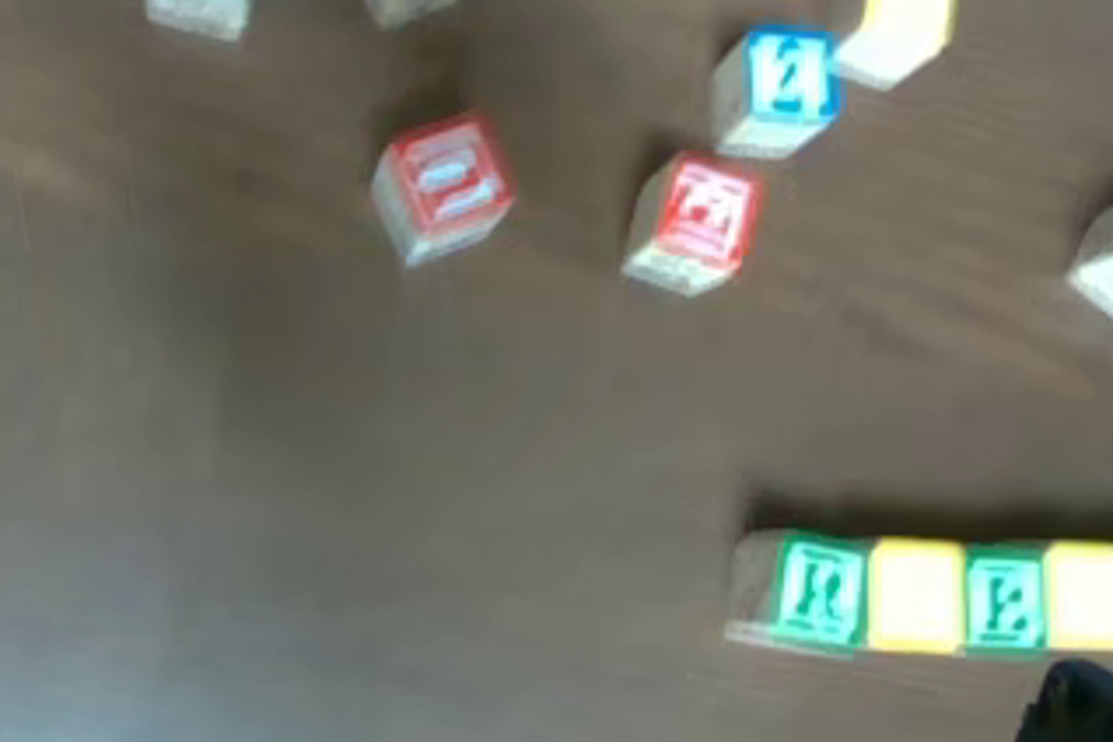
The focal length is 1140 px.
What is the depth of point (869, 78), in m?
0.41
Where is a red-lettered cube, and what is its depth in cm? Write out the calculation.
Position in the image: (442, 190)
Opposite edges: (378, 213), (501, 163)
Span in the image = sqrt((501 - 378)**2 + (213 - 163)**2) = 133 px
Real span ~ 4.1 cm
Distance from the camera = focal length * real span / span in the image = 1140 * 4.1 / 133 = 35.1 cm
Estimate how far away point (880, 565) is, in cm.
34.2
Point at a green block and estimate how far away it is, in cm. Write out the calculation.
Position in the image: (1002, 568)
Opposite edges: (1008, 547), (1008, 656)
Span in the image = 656 - 547 = 109 px
Real span ~ 3.3 cm
Distance from the camera = focal length * real span / span in the image = 1140 * 3.3 / 109 = 34.5 cm
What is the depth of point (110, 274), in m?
0.34
